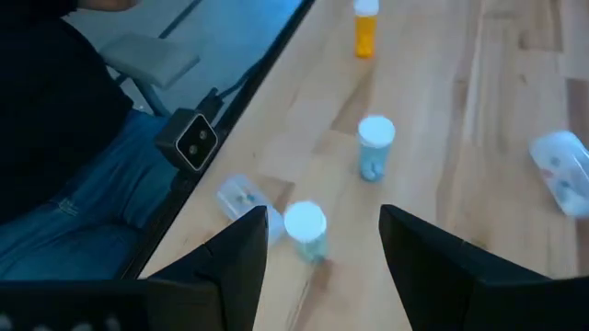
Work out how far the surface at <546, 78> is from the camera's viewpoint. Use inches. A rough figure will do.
Somewhere near 12 inches.

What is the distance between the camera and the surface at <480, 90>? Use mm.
About 310 millimetres from the camera.

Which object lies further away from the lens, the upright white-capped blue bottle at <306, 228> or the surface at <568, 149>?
The surface at <568, 149> is deeper.

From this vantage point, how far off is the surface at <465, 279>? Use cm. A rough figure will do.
Somewhere near 6 centimetres.

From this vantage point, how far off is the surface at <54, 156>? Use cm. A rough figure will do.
Looks like 42 centimetres.

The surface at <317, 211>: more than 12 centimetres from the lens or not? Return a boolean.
True

